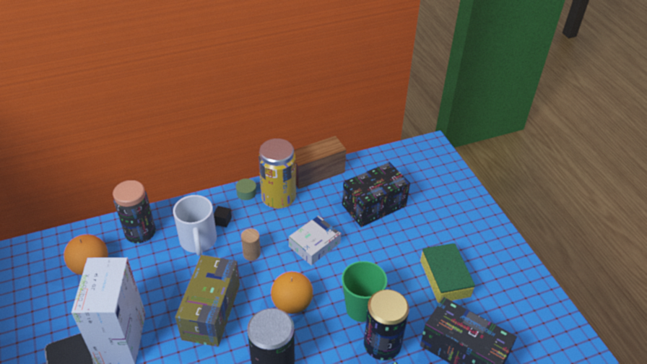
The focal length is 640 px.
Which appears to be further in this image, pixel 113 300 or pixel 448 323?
pixel 448 323

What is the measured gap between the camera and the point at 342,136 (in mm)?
1691

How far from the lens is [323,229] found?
125.5 cm

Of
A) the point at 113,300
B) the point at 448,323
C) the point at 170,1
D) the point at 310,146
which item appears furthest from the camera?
the point at 310,146

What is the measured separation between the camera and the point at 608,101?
2.672 metres

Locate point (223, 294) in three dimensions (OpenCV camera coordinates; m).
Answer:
(-0.170, 0.191, 1.094)

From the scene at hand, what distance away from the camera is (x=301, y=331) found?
1132mm

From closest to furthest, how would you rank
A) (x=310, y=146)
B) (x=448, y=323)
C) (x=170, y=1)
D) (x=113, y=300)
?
(x=113, y=300)
(x=448, y=323)
(x=170, y=1)
(x=310, y=146)

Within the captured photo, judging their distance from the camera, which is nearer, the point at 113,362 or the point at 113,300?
the point at 113,300

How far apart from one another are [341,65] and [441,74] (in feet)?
4.447

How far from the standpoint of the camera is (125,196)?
1.181 meters

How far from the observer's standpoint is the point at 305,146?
136.5 centimetres

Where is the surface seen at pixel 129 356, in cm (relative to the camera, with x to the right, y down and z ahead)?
(-31.9, 28.7, 105.6)

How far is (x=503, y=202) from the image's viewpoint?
7.411 ft

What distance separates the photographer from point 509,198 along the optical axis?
7.461 feet

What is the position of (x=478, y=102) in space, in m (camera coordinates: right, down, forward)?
(0.559, -0.288, 2.318)

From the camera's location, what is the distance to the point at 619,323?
6.304 feet

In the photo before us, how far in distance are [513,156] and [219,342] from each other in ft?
5.388

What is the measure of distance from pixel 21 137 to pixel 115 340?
0.559 m

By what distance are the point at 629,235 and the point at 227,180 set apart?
1.390 m

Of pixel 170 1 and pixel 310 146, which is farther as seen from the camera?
pixel 310 146

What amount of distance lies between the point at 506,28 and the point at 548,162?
57.4 cm

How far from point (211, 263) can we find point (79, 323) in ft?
0.809
